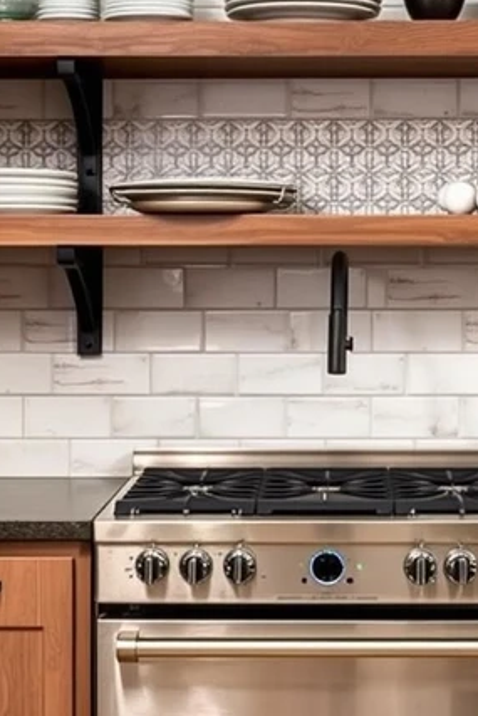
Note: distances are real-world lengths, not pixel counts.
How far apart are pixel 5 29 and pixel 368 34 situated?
748 millimetres

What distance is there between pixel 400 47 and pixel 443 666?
1.23 metres

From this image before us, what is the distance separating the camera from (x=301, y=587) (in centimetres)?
277

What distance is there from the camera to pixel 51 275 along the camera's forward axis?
3403 mm

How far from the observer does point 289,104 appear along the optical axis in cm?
336

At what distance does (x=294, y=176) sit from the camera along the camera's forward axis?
3.36 m

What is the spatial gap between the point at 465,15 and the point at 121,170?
34.1 inches

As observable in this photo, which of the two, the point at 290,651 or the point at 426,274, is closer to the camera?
the point at 290,651

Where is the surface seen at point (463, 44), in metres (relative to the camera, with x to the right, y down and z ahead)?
(0.46, -0.64, 2.99)

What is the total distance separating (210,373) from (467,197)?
0.73 m

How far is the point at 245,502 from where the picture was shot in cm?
289

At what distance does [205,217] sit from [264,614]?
818mm

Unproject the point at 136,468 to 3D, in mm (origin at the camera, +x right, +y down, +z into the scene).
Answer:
(-229, 248, 3354)

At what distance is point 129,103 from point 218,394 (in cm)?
70

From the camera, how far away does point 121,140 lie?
338cm

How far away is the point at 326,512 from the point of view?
9.19 ft

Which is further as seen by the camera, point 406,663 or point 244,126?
point 244,126

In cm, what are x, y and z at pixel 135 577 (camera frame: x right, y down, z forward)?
(-19, 41, 279)

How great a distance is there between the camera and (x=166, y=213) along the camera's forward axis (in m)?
3.05

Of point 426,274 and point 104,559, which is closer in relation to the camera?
point 104,559

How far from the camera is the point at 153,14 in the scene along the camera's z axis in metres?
3.06
